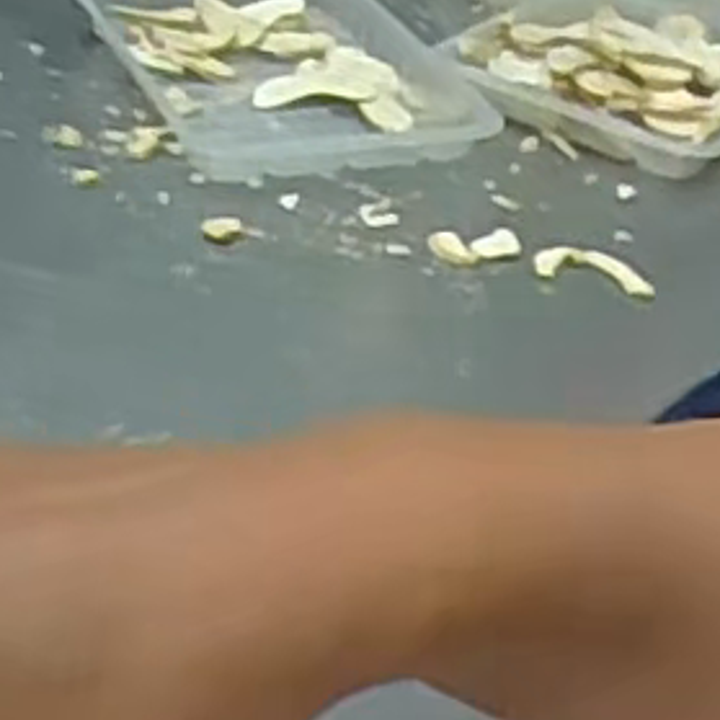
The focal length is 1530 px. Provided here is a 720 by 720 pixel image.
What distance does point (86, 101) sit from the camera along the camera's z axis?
0.631 meters

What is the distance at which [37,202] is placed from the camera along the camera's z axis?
0.549 meters

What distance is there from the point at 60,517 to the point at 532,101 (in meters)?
0.429

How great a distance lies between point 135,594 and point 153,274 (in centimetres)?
26.3

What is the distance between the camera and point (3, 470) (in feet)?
0.894

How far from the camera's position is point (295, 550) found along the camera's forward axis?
0.265m

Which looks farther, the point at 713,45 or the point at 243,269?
the point at 713,45

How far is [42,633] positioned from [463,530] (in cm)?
7.5

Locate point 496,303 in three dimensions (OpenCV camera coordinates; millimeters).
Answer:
(47, -20, 531)

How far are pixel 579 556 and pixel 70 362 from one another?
0.230m

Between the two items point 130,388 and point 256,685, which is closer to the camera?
point 256,685

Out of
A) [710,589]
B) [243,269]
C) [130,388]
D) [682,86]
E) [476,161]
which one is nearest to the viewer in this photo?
[710,589]

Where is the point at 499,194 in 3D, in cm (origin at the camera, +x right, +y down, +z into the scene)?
(5.4, -6.4, 59.6)

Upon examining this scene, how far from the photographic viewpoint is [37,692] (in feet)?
0.838

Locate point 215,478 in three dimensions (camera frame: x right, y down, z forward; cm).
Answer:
(-2.6, 2.1, 27.2)

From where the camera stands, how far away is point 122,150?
1.939 ft

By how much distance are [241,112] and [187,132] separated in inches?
1.60

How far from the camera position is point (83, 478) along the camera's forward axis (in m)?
0.272

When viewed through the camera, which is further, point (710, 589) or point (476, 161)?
point (476, 161)

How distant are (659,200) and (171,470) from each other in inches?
15.22

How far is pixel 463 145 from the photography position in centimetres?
61.3

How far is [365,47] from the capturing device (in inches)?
27.49

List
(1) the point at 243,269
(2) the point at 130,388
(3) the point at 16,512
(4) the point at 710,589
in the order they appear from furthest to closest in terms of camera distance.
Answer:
(1) the point at 243,269, (2) the point at 130,388, (4) the point at 710,589, (3) the point at 16,512
